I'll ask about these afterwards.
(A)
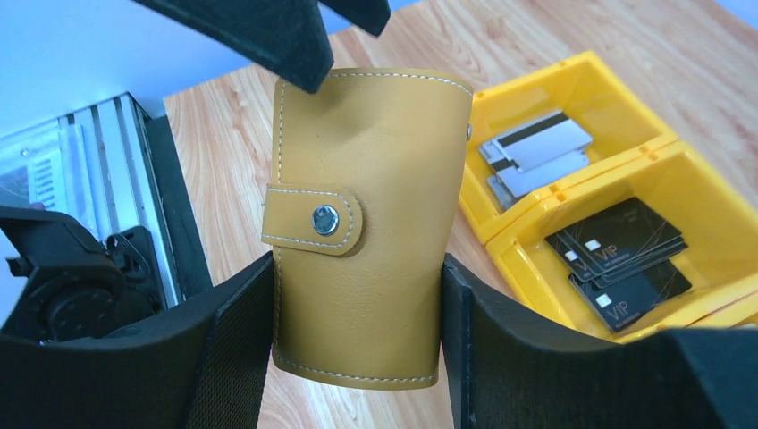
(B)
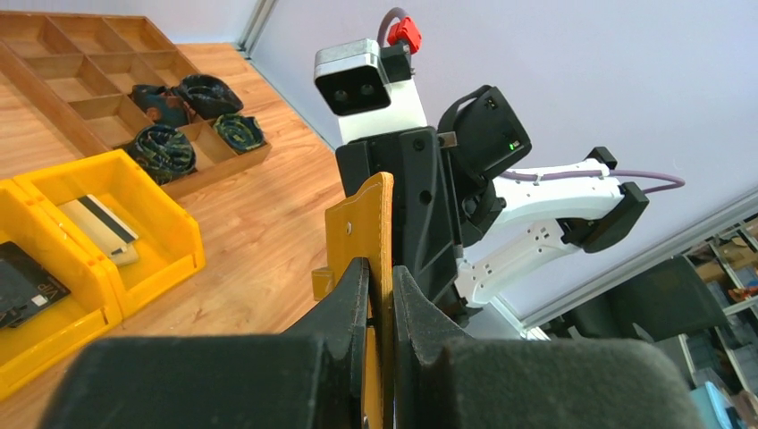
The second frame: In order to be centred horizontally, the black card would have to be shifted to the right.
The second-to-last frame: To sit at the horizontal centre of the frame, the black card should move left.
